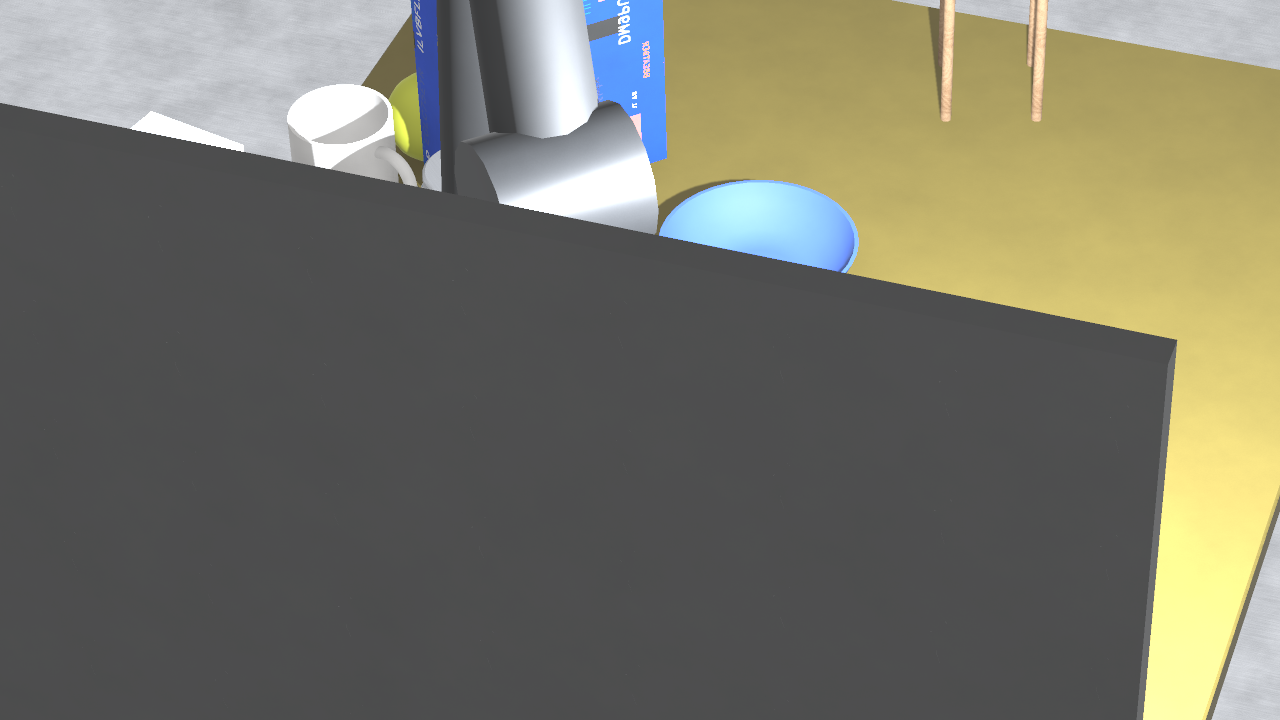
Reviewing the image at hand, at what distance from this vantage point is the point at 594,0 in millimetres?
2735

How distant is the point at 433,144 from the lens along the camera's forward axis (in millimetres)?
2789

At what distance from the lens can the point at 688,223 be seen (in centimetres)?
275.8

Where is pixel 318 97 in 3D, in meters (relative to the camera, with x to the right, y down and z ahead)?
(-0.247, -0.202, 2.805)

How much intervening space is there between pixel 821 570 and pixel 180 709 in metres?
0.477

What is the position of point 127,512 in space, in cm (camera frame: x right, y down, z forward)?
(-30.2, 9.0, 214.6)

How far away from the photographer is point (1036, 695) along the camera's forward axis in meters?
1.981

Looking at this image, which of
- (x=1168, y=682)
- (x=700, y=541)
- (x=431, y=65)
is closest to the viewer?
(x=700, y=541)

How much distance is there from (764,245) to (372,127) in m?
0.320

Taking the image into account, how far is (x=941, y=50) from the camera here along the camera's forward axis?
9.632ft

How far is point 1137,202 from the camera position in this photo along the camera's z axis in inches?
110.41

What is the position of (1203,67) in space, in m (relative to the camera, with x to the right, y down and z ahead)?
(0.454, -0.236, 2.936)

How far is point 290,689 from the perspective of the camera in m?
2.197

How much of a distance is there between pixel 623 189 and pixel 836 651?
30.0 centimetres

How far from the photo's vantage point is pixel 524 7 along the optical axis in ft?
6.943

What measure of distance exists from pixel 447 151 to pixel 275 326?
408mm

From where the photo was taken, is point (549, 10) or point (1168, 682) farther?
point (1168, 682)

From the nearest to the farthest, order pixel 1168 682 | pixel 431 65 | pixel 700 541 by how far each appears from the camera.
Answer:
pixel 700 541, pixel 1168 682, pixel 431 65

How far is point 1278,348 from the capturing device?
2668 millimetres

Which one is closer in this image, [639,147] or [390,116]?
[639,147]

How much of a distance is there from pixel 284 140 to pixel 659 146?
131.0cm

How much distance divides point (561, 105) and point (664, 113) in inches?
28.54
